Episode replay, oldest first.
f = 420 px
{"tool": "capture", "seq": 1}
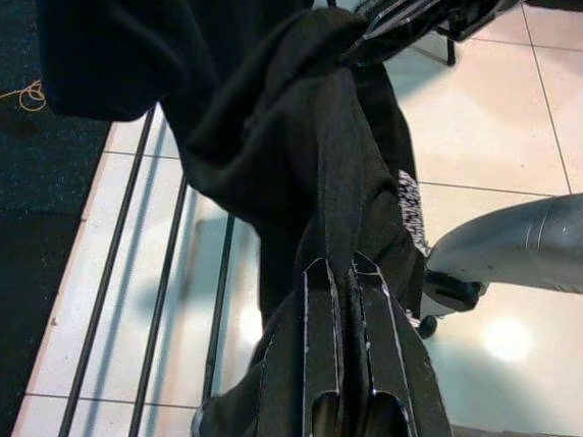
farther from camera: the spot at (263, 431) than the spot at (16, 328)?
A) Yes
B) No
B
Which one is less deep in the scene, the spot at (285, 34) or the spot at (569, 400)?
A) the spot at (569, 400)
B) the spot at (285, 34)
B
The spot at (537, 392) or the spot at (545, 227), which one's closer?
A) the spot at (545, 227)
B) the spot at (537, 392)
A
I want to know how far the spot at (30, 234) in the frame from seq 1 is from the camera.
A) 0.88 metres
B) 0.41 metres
A
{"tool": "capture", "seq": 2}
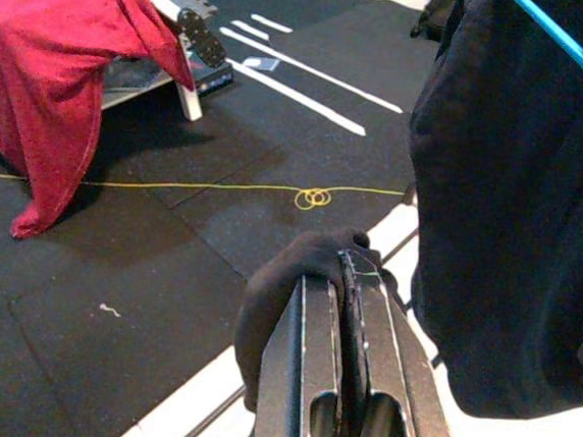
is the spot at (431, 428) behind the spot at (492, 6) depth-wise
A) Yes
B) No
B
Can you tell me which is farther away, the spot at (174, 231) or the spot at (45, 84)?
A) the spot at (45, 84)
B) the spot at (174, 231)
B
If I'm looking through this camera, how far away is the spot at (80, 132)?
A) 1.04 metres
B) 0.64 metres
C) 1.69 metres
A
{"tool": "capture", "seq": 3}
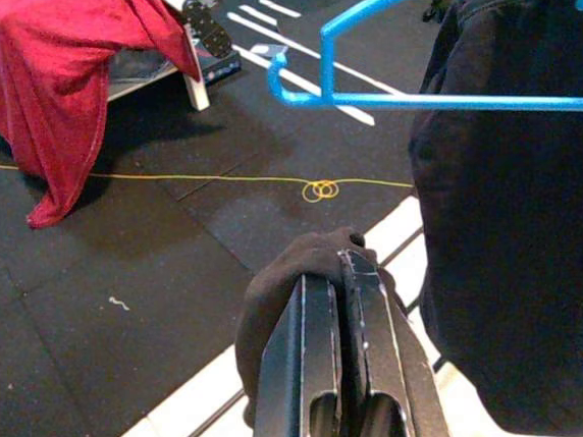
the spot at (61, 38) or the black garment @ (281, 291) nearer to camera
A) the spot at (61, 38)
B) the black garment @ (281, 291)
B
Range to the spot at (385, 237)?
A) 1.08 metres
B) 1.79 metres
A
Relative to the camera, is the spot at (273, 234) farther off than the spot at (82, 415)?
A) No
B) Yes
B
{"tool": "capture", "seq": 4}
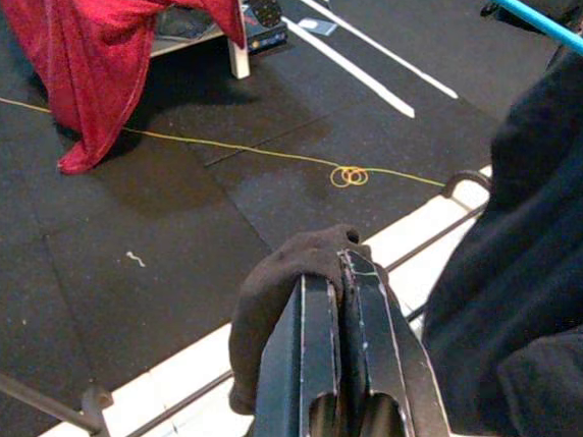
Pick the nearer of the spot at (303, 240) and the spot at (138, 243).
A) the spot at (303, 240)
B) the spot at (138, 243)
A
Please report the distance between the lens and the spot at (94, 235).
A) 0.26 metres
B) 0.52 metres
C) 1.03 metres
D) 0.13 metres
C
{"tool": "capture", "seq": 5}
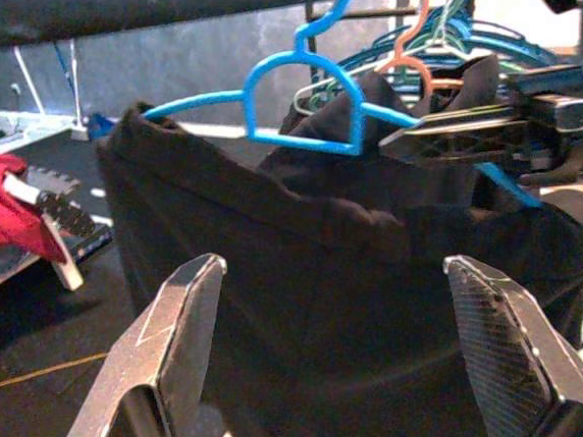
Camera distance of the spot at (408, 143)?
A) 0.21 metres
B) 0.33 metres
A
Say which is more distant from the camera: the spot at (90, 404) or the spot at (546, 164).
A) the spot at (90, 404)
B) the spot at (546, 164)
B
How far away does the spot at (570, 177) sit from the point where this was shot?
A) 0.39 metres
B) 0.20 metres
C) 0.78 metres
B
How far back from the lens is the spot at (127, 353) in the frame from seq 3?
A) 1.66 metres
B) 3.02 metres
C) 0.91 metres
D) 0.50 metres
C
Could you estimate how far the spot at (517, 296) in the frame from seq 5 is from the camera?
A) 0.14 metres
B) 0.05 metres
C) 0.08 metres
C
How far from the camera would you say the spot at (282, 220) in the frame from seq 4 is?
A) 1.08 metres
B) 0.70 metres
A
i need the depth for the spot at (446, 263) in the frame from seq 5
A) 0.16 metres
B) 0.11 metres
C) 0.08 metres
B
